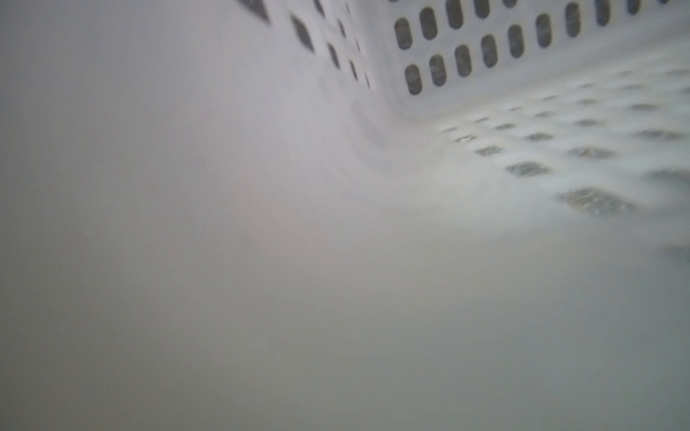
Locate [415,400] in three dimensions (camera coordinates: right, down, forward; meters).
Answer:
(0.016, 0.042, 0.058)

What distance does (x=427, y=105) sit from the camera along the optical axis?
0.475ft

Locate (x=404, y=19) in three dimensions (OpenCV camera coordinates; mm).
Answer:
(32, -103, 137)

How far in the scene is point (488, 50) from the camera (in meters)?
0.14

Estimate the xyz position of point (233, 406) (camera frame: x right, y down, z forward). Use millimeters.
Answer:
(-26, 41, 54)

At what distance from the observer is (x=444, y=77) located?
0.466 ft

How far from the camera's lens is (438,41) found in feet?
0.46

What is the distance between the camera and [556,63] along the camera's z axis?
0.13m

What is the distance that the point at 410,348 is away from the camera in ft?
0.22

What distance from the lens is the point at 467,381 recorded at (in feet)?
0.20

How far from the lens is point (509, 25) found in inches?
5.23

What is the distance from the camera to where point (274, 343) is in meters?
0.06
